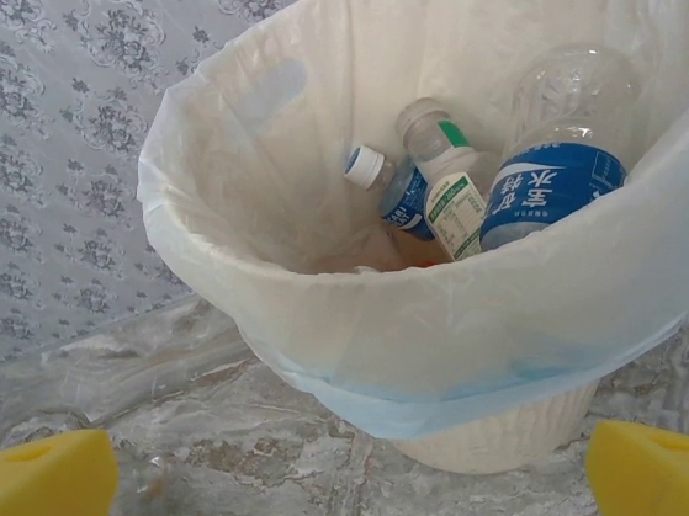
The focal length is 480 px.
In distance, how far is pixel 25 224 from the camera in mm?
511

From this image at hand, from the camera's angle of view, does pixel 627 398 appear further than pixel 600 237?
Yes

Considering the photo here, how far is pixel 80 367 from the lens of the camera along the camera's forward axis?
0.591 m

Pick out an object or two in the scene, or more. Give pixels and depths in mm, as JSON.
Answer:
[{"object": "blue-labelled bottle", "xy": [554, 192], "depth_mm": 209}, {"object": "bin", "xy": [321, 280], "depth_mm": 162}]

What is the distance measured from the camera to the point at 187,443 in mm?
479

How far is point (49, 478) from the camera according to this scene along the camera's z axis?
75 mm

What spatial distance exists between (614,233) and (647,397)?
1.003 ft

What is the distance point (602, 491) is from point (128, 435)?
0.522 meters

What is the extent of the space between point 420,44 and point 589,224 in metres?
0.246

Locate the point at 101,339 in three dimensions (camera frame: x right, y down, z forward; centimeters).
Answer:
(-31.0, 10.4, 61.1)

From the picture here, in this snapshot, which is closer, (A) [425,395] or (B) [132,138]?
(A) [425,395]

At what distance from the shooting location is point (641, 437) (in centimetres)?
8.0

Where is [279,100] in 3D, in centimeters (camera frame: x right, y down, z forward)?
(-4.5, -10.9, 33.3)

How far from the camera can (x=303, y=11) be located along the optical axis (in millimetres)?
320

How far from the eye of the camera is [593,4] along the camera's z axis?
26.5cm

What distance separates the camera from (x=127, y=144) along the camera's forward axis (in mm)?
465

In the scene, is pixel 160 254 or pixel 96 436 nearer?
pixel 96 436

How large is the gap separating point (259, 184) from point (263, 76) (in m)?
0.070
